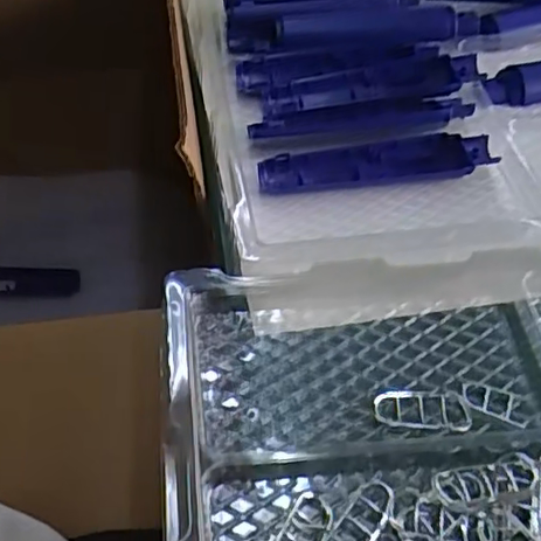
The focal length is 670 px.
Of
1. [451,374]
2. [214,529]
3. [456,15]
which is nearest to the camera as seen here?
[214,529]

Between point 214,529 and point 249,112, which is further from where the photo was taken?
point 249,112

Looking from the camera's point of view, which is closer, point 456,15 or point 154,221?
point 456,15

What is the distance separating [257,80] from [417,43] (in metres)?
0.136

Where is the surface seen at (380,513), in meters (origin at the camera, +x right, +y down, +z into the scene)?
(0.055, 0.122, 0.349)

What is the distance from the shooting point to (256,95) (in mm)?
536

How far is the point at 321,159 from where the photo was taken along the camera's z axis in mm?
490

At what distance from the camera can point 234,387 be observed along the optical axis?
0.387 metres

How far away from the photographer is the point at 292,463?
13.97 inches

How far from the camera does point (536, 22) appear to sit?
2.046 feet

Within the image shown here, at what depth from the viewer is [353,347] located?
16.00 inches

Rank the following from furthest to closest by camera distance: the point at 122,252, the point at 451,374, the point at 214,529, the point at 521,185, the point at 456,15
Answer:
the point at 122,252, the point at 456,15, the point at 521,185, the point at 451,374, the point at 214,529

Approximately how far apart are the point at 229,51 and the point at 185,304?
0.262 m

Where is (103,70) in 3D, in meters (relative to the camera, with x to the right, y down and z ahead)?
(-0.195, -0.233, 0.764)

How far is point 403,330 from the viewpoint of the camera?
417 mm

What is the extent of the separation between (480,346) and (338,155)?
16.8cm

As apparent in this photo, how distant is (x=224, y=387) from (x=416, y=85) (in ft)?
0.970

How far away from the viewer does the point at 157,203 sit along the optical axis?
0.870 meters

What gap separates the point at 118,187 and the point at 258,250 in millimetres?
507

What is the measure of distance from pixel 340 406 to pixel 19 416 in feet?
0.982

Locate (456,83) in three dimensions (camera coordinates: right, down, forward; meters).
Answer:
(0.142, -0.144, 0.528)

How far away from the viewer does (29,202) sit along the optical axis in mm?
854

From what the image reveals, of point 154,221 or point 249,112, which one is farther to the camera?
point 154,221
